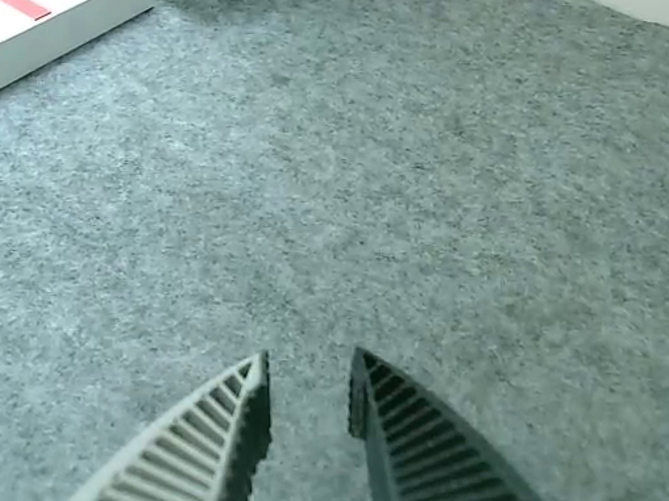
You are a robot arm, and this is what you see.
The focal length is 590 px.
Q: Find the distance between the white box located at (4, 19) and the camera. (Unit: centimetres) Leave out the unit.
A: 27
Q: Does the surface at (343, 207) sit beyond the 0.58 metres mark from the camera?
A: no
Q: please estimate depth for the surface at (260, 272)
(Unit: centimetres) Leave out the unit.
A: 23
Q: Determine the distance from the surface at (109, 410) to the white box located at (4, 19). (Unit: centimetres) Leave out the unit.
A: 19
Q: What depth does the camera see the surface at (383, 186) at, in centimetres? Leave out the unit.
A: 27
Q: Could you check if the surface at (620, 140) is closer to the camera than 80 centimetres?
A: yes
